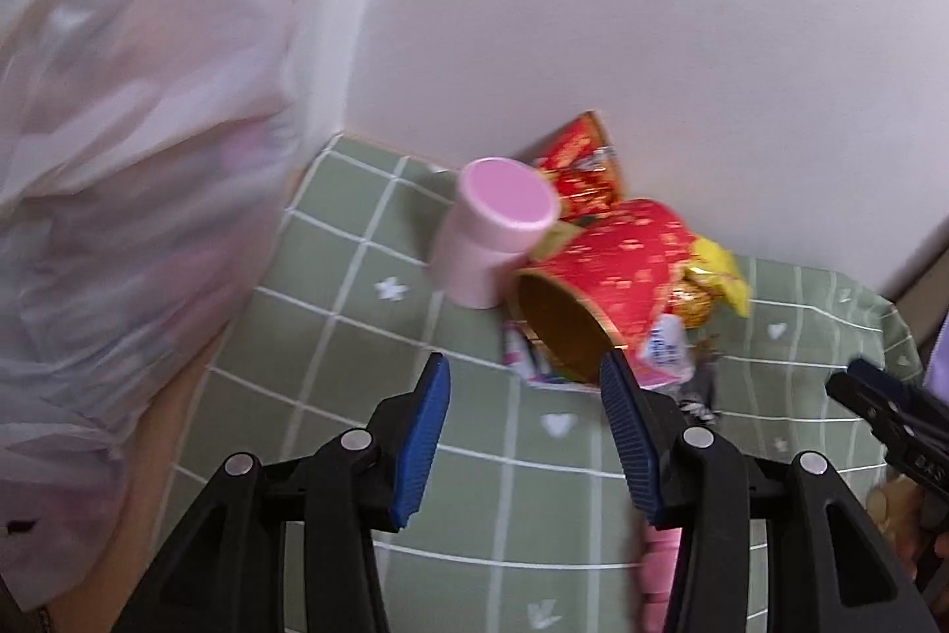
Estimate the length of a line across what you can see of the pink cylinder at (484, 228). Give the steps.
Actual span ≈ 7.9 cm
Opposite edges: (440, 289), (531, 166)
Span in pixels = √((531 - 440)² + (289 - 166)²) = 153 px
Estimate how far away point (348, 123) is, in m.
0.258
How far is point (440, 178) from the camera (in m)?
0.264
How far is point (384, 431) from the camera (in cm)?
8.2
